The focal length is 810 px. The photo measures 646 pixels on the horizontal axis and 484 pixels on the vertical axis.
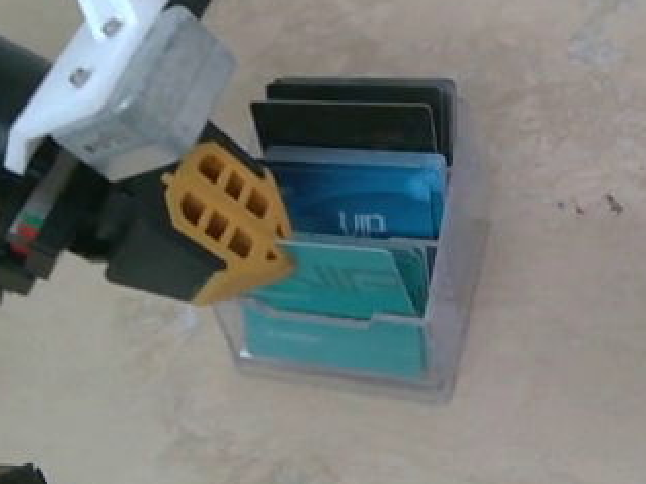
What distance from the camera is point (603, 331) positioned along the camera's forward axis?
33.7cm

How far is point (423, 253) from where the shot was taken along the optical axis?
1.083 ft

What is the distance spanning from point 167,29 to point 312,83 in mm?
142

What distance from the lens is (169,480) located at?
37.7cm

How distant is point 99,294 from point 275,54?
0.176m

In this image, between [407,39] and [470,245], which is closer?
[470,245]

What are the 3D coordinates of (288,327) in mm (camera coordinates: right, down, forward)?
(-15, 38, 367)

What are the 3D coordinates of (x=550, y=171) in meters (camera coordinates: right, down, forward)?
(0.112, -0.035, 0.388)

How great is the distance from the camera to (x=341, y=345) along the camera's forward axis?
0.359 meters

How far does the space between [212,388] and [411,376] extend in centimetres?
10.0

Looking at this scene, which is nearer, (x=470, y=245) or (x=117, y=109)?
(x=117, y=109)

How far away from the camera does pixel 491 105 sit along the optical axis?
0.422m

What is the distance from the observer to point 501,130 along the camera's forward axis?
1.348ft

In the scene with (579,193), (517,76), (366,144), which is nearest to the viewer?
(366,144)

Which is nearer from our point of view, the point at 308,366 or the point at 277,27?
the point at 308,366

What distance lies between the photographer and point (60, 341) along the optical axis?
0.441 meters

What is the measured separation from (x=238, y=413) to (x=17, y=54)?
0.601 ft

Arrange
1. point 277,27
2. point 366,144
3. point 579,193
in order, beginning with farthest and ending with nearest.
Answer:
1. point 277,27
2. point 579,193
3. point 366,144

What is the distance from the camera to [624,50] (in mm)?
410

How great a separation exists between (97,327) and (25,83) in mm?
186

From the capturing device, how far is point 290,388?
378mm

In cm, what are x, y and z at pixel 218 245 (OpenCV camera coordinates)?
(-3.7, 0.1, 29.8)

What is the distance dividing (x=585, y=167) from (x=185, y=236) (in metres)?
0.201
